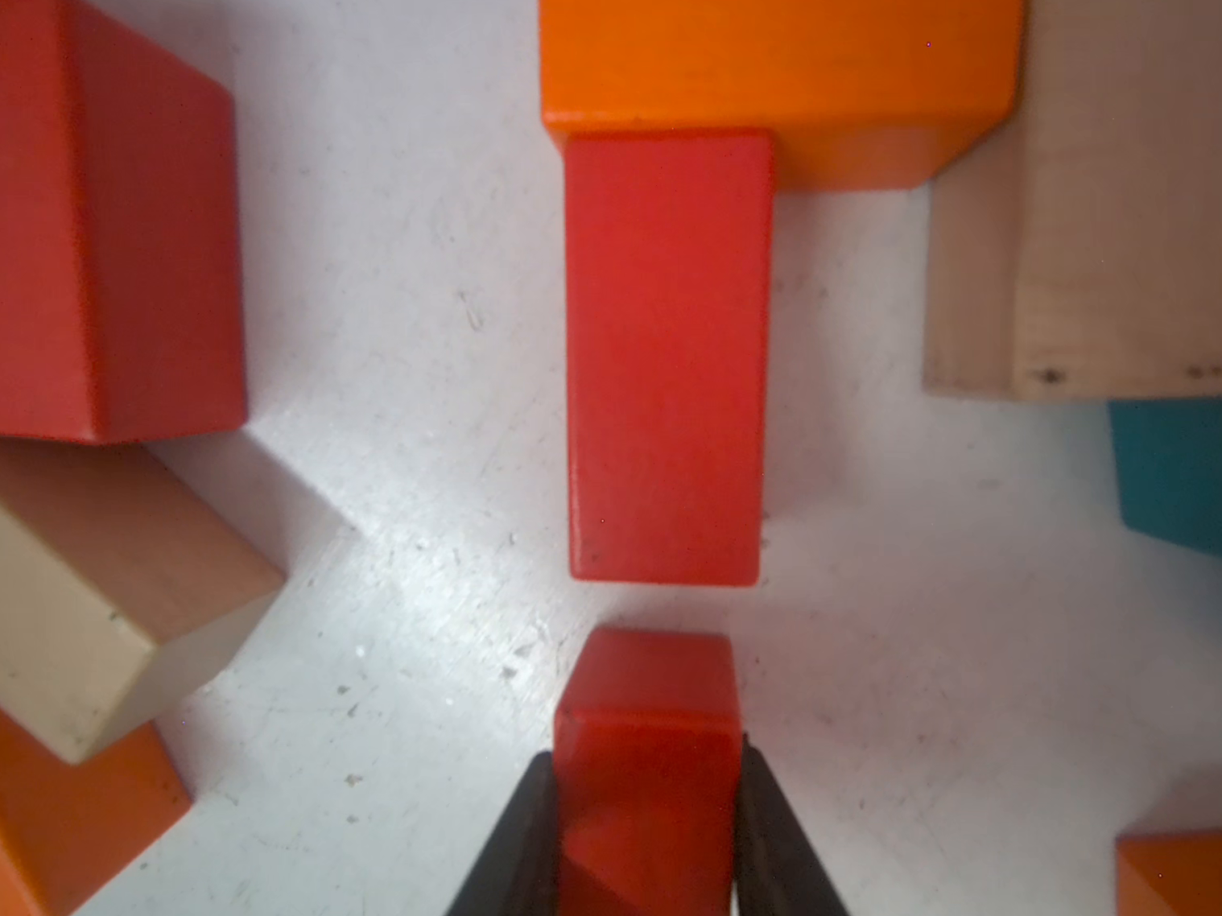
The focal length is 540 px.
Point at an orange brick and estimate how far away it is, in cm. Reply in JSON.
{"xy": [873, 75], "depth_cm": 6.8}
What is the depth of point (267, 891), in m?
0.128
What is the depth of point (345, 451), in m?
0.109
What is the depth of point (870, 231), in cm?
9.5
